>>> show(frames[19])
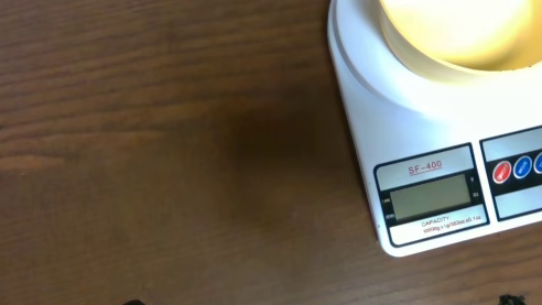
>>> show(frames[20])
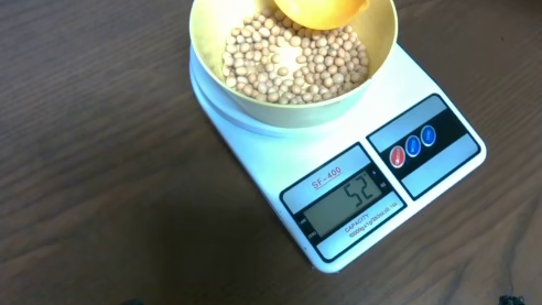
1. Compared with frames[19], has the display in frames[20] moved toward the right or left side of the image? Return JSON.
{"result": "left"}
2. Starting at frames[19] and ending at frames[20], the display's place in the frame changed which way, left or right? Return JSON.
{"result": "left"}
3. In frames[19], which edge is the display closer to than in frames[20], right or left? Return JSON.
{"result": "right"}
